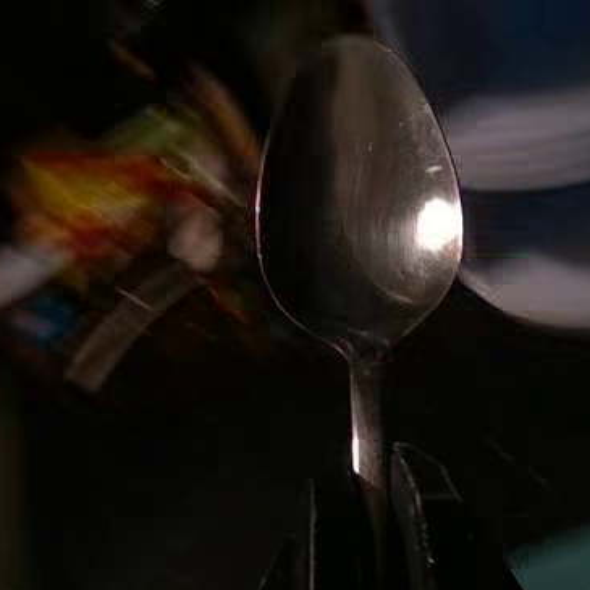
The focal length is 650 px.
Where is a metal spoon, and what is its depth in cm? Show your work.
Pixel: (358, 194)
Opposite edges: (275, 297), (442, 297)
Size in the image = 442 - 275 = 167 px
Actual size ≈ 3.3 cm
Depth = focal length · actual size / size in the image = 650 · 3.3 / 167 = 12.8 cm
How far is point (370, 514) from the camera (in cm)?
8.9
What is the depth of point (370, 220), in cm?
12.8
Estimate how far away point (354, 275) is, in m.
0.128
